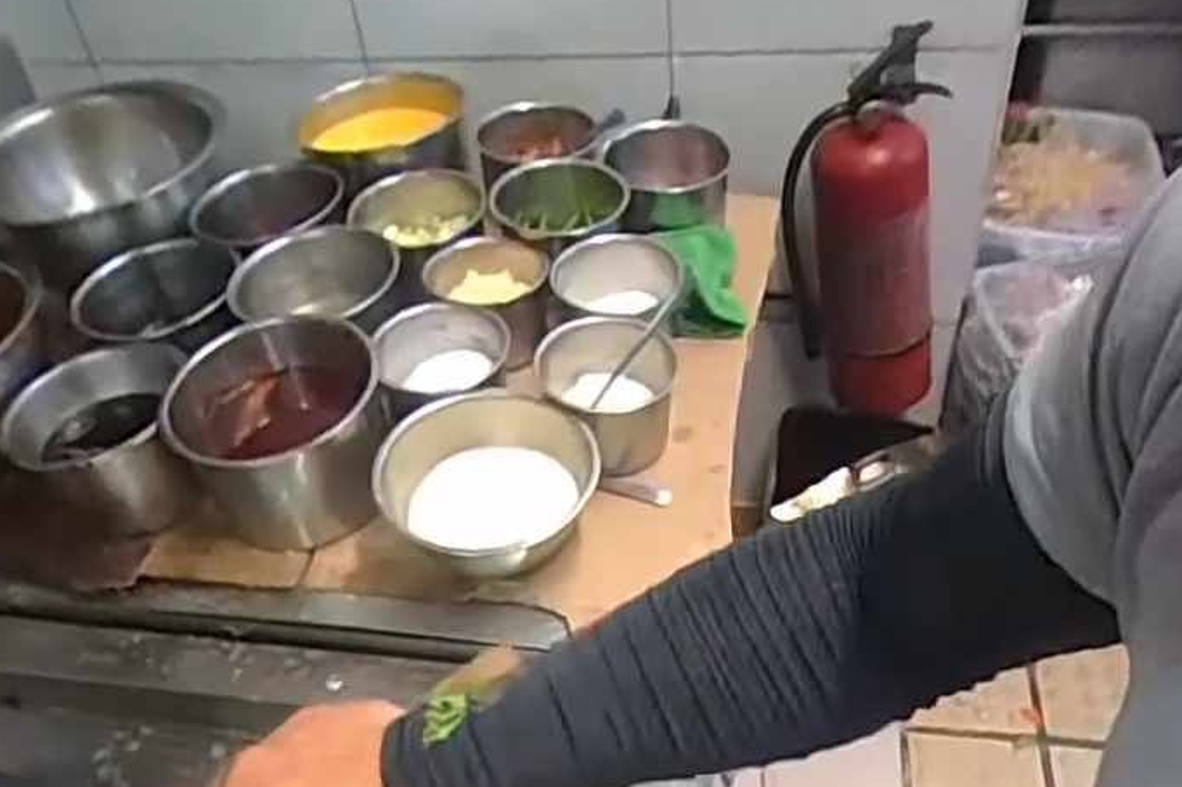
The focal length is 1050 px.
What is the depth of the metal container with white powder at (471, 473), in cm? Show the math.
Edge pixels: (371, 478), (600, 478)
Physical span ≈ 18.0 cm
Apparent span = 600 - 371 = 229 px
Depth = focal length · physical span / apparent span = 1050 · 18.0 / 229 = 82.5 cm
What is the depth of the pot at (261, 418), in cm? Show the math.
Edge pixels: (279, 317), (279, 551)
Physical span ≈ 19.5 cm
Apparent span = 551 - 317 = 234 px
Depth = focal length · physical span / apparent span = 1050 · 19.5 / 234 = 87.5 cm
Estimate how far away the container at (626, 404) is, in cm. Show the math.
Edge pixels: (607, 317), (608, 477)
Physical span ≈ 13.5 cm
Apparent span = √((608 - 607)² + (477 - 317)²) = 160 px
Depth = focal length · physical span / apparent span = 1050 · 13.5 / 160 = 88.6 cm
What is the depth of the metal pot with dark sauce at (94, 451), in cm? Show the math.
Edge pixels: (0, 449), (172, 450)
Physical span ≈ 14.7 cm
Apparent span = √((172 - 0)² + (450 - 449)²) = 172 px
Depth = focal length · physical span / apparent span = 1050 · 14.7 / 172 = 89.7 cm
